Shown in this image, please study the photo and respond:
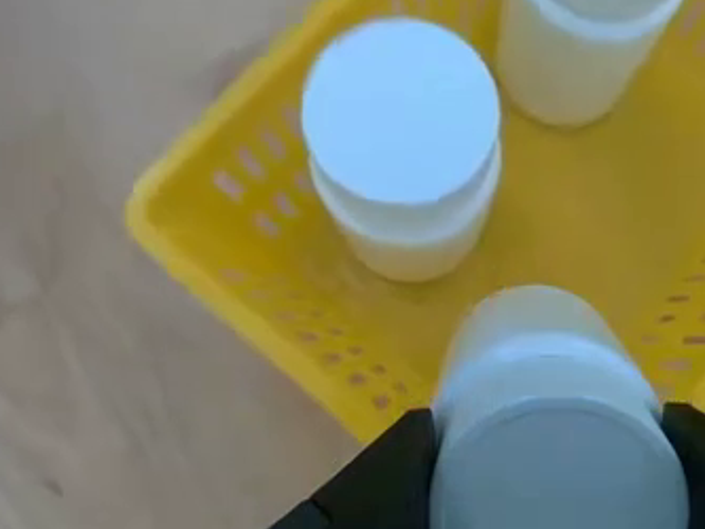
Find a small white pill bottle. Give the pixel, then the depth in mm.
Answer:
(551,477), 85 mm

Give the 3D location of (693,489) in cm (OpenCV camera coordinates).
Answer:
(4.3, 2.9, 8.0)

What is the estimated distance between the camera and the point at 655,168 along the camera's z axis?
194mm

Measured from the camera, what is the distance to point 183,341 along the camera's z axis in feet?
0.671

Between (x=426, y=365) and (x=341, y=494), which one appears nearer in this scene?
(x=341, y=494)

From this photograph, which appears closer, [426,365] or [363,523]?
[363,523]

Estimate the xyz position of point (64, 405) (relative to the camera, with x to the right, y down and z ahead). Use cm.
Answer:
(-7.9, 4.0, 20.5)

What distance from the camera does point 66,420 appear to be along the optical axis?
20.4 cm

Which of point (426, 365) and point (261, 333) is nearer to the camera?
point (261, 333)

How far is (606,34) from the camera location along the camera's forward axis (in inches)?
5.88

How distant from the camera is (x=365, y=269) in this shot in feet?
0.652

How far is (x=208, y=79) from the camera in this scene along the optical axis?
8.70 inches

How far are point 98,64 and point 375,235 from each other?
0.397 ft

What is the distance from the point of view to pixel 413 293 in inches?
7.75

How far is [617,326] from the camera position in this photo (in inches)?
7.35

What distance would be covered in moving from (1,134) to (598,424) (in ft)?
0.664

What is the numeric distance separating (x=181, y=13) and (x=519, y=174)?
0.377ft

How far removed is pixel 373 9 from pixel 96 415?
0.132 metres
